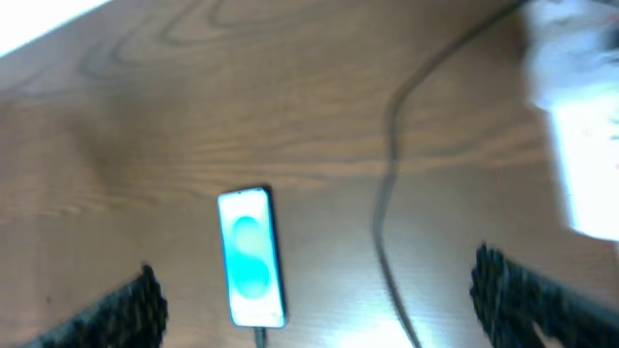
Should you shift left or right to be lined up with the phone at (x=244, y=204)?
Answer:
left
The phone — how far ahead of the fingertips along the approach axis (cm)? Roughly is fine.
Answer:
26
